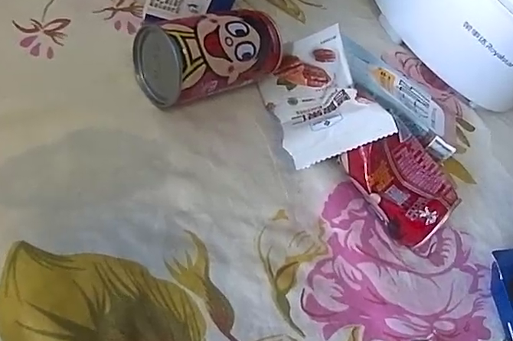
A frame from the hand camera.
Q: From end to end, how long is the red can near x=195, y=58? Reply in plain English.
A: I make the red can near x=195, y=58 about 9.5cm.
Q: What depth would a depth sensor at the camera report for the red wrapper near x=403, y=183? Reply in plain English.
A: Estimated at 28.1cm.
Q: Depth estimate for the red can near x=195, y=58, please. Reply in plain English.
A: Its depth is about 25.4cm.
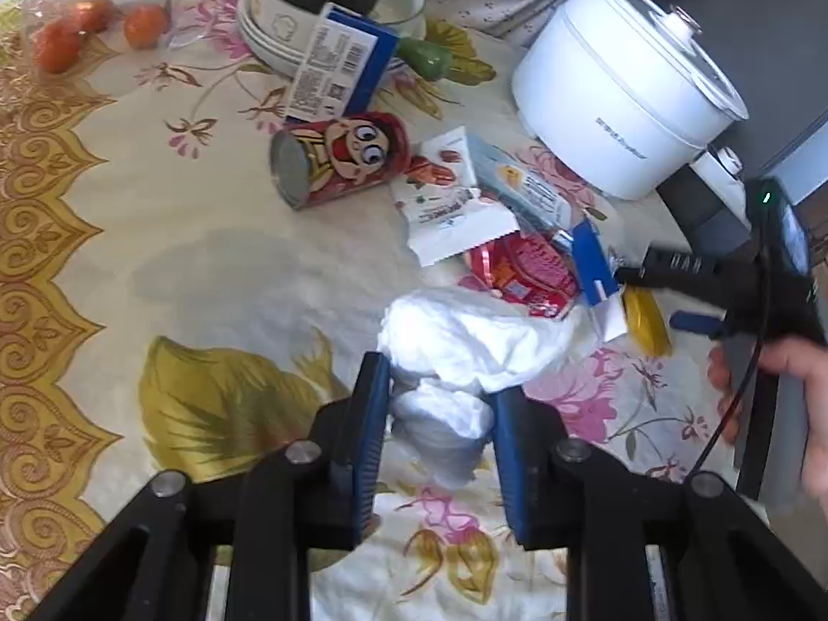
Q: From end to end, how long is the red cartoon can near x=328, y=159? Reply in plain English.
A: I make the red cartoon can near x=328, y=159 about 9.4cm.
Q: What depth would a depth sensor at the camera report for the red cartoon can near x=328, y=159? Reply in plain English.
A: Estimated at 26.0cm.
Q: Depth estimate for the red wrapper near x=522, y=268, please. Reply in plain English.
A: Its depth is about 30.7cm.
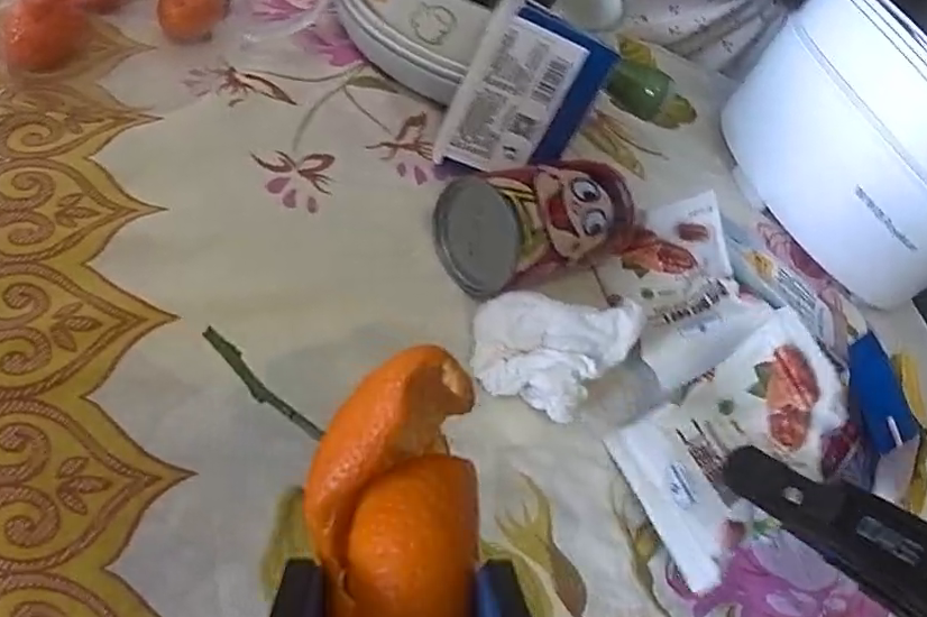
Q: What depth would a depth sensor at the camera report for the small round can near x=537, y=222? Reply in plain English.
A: Estimated at 26.4cm.
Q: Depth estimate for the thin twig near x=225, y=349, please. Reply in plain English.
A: Its depth is about 24.3cm.
